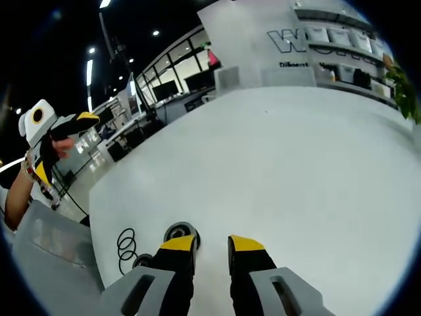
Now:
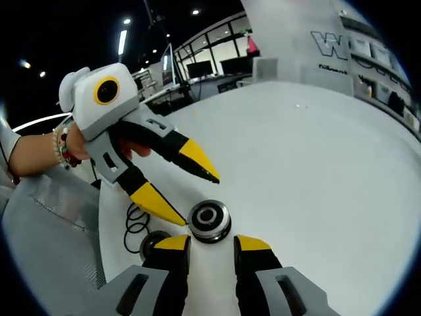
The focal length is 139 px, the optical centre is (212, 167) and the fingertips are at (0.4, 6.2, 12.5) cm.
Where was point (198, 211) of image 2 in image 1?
[171, 233]
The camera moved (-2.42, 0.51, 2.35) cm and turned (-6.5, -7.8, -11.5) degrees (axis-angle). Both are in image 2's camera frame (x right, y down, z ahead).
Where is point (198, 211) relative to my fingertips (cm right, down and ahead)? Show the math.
Same point in image 1: (171, 233)
Lens distortion: too large to triangulate
Estimated depth ≈ 13.3 cm
Right of the camera = (x − centre x) × depth ÷ focal length = (198 − 212) × 13.3 ÷ 139 = -1.3 cm
Down from the camera = (y − centre y) × depth ÷ focal length = (211 − 167) × 13.3 ÷ 139 = 4.2 cm
From the fingertips = (right, down, depth) − fingertips = (-1.3, 4.2, 13.3) − (0.4, 6.2, 12.5) = (-1.7, -2.0, 0.8) cm
Would the fingertips close on that exact spot? no
